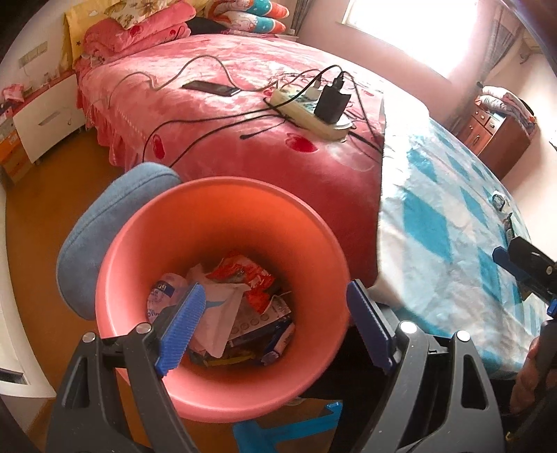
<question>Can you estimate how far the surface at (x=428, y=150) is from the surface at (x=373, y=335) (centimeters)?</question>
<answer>approximately 29.2 centimetres</answer>
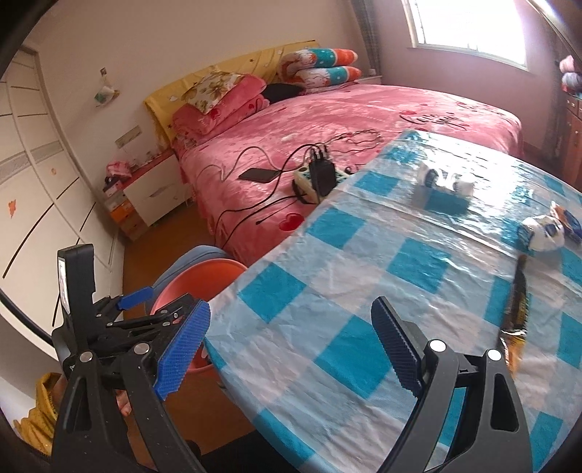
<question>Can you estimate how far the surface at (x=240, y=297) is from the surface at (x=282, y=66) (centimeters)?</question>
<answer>approximately 222.4 centimetres</answer>
